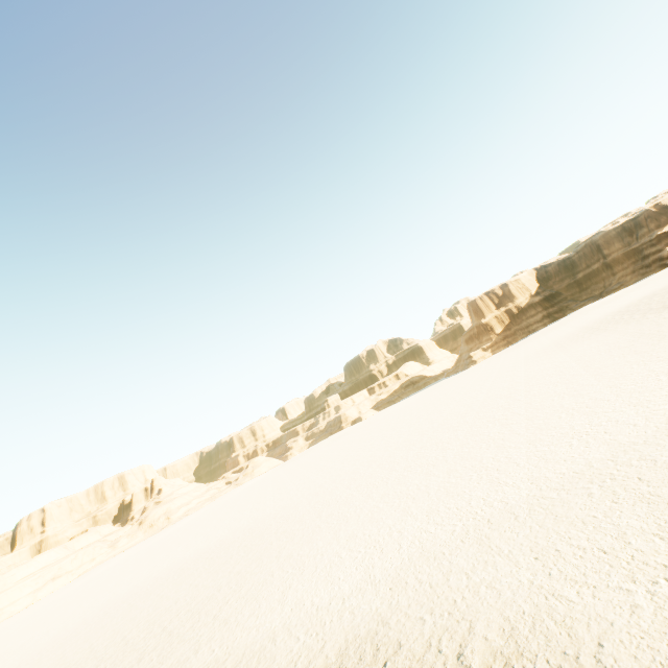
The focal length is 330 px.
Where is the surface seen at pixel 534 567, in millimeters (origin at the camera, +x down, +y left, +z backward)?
(4706, -4053, -6738)

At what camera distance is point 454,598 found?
705 cm

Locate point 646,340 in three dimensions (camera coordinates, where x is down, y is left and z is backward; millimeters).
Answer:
(404, -18616, -19891)

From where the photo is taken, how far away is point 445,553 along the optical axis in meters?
8.87

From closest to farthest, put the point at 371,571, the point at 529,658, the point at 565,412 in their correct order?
1. the point at 529,658
2. the point at 371,571
3. the point at 565,412

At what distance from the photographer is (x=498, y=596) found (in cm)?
648

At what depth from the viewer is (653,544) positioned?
582 centimetres

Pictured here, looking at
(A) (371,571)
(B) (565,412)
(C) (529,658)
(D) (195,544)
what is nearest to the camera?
(C) (529,658)

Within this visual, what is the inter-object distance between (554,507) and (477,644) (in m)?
4.18

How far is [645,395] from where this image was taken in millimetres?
12234

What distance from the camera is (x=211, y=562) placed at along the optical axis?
2208cm

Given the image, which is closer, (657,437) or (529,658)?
(529,658)

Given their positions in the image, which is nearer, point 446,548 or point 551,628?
point 551,628

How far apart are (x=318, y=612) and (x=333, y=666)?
2.50m

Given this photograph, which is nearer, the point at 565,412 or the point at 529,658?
the point at 529,658

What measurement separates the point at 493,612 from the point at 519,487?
498cm

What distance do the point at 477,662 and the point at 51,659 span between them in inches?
1036

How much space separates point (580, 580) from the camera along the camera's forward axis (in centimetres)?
586

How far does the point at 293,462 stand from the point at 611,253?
280ft

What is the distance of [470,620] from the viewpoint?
20.6 feet

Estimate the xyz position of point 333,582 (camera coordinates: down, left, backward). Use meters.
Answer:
(7.82, 0.02, -10.49)

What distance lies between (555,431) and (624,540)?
25.6 feet

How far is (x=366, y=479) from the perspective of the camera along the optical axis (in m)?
22.2
